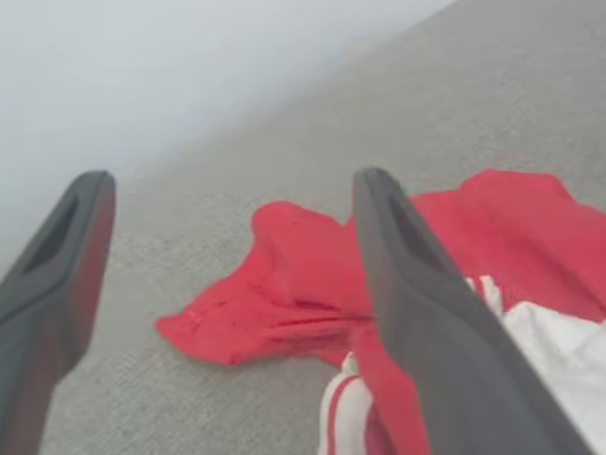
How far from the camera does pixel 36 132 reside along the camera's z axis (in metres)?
0.52

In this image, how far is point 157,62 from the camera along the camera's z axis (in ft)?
1.87

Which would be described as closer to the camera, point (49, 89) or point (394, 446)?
point (394, 446)

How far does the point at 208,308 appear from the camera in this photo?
30.3 cm

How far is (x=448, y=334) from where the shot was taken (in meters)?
0.08

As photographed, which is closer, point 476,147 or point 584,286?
point 584,286

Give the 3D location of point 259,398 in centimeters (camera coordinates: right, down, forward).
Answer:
(-2.1, 7.6, 28.0)

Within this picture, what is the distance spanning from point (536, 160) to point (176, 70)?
362 mm

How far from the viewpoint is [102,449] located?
0.27 meters

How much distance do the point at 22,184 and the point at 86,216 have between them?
0.51 meters

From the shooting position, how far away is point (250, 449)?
26.4 cm

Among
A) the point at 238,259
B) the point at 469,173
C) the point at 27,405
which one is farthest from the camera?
the point at 469,173

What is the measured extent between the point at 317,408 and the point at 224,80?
1.467 feet

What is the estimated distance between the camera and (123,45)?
21.16 inches

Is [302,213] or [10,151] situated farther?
[10,151]

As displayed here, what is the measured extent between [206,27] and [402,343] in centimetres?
55.7

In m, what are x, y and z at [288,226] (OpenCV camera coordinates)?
(-0.008, -0.001, 0.305)

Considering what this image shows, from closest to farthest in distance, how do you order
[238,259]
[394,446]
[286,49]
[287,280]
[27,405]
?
[27,405], [394,446], [287,280], [238,259], [286,49]

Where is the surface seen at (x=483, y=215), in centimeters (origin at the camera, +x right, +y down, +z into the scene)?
(8.3, -0.6, 28.9)

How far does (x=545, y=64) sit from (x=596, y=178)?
150 millimetres

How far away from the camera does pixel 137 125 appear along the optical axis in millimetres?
594

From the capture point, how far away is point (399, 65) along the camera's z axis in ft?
1.66

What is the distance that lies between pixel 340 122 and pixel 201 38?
226 millimetres
